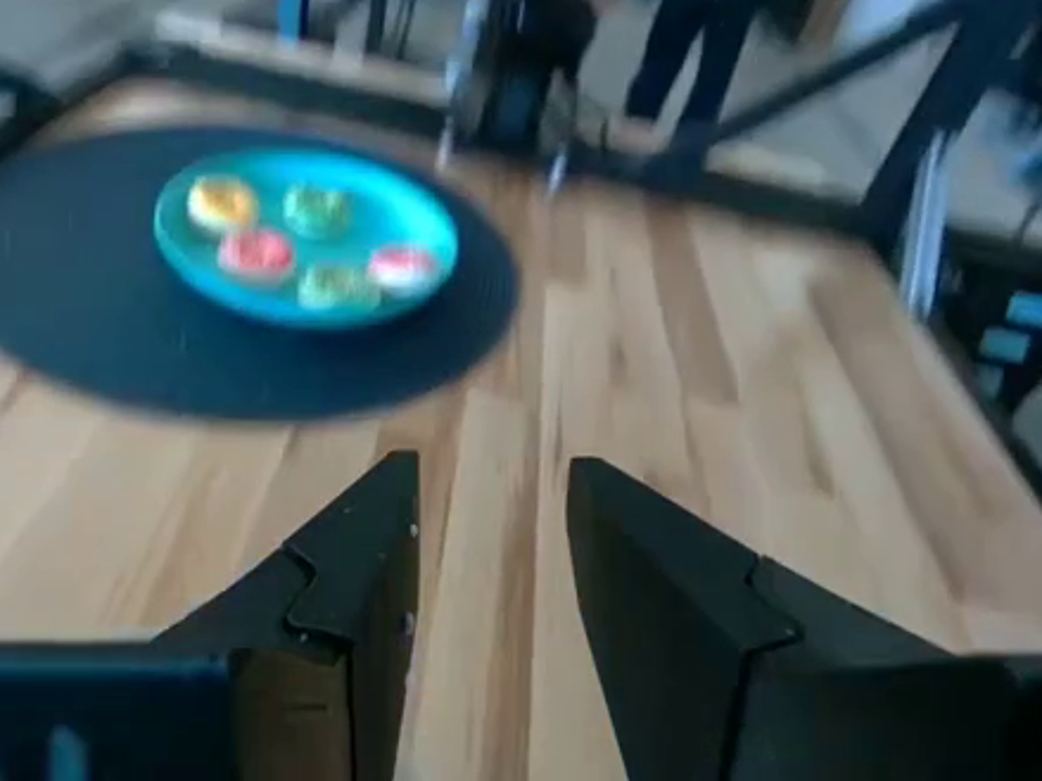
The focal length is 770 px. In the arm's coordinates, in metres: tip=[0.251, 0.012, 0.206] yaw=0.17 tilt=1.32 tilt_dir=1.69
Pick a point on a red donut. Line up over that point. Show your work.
Red donut: pixel (257, 257)
Where the gripper would land: below the picture
Error right in the picture ≈ -0.102 m
Error up in the picture ≈ 0.365 m
Picture right, in the arm's axes = (cos(yaw), sin(yaw)) = (cos(0.17), sin(0.17)) = (0.986, 0.169)
Picture up, in the arm's axes = (-sin(yaw), cos(yaw)) = (-0.169, 0.986)
Move = error right × picture right + error up × picture up = -0.102 × (0.986, 0.169) + 0.365 × (-0.169, 0.986) = (-0.162, 0.343) m
Goal = tip + move = (0.251, 0.012) + (-0.162, 0.343) = (0.089, 0.355) m
Length of the move = √((-0.162)² + 0.343²) = 0.379 m
Lined up before the move (within 0.02 m)? 0.379 ≥ 0.02, so no
